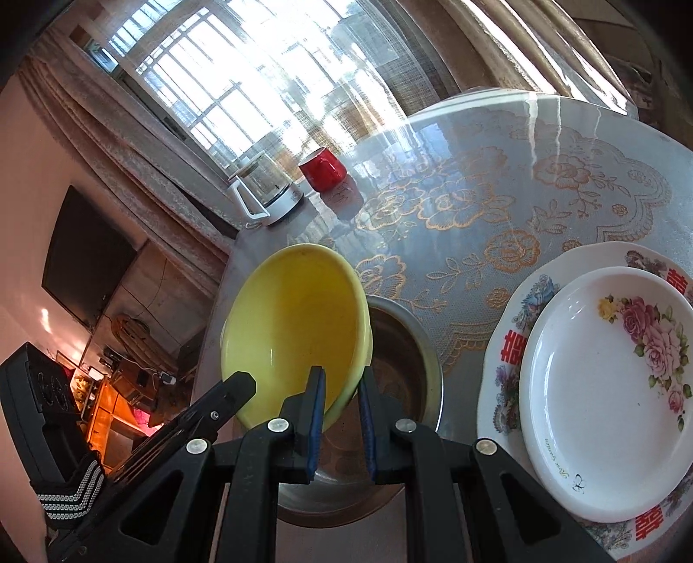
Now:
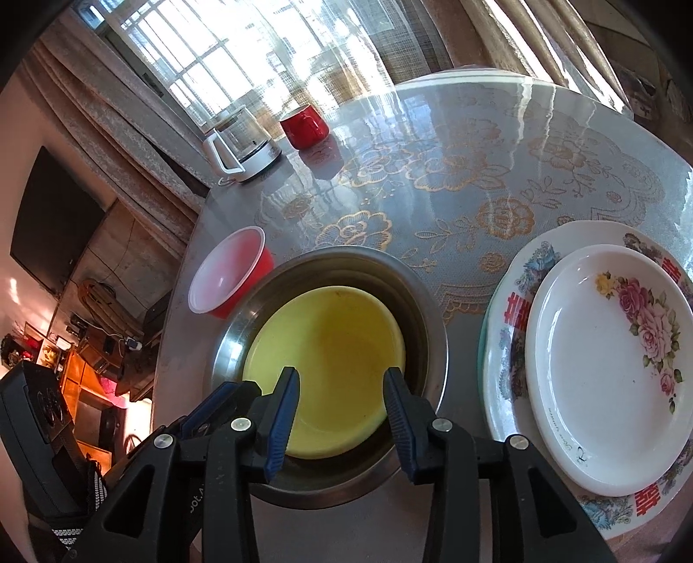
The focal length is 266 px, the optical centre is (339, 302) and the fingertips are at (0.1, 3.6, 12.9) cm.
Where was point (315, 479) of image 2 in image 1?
[322, 503]
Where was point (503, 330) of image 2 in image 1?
[499, 368]
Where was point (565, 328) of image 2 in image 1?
[565, 358]
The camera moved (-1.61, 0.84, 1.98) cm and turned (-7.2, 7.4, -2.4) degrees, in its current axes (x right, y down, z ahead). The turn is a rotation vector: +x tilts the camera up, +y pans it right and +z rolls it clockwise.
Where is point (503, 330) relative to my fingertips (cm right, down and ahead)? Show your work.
Same point in image 1: (499, 368)
Lens distortion: large, but it has little effect on this depth
With the camera's turn undone = (499, 368) rotated by (7.2, -7.4, 2.4) degrees = (450, 336)
Parallax in x = 450 - 503 = -53 px
Pixels from centre = 450 - 339 = 111 px
Depth = (focal length * move right - pixels from centre * move ahead) / parallax = (266 * (-1.61) - 111 * 1.98) / (-53) = (-428.26 - 219.78) / (-53) = -648.04 / (-53) = 12.2 cm
Right of the camera ≈ 8.7 cm
Down from the camera ≈ 1.5 cm
Offset = (right, down, depth) - fingertips = (8.7, 1.5, 12.2) - (0.1, 3.6, 12.9) = (8.6, -2.1, -0.7) cm
If I closed now, would that point be between the fingertips? no
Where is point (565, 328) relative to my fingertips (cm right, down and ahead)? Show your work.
Same point in image 1: (565, 358)
Lens distortion: too large to triangulate
Depth ≈ 11.5 cm
Right of the camera ≈ 13.4 cm
Down from the camera ≈ 1.6 cm
Offset = (right, down, depth) - fingertips = (13.4, 1.6, 11.5) - (0.1, 3.6, 12.9) = (13.3, -2.0, -1.4) cm
If I closed now, would that point be between the fingertips? no
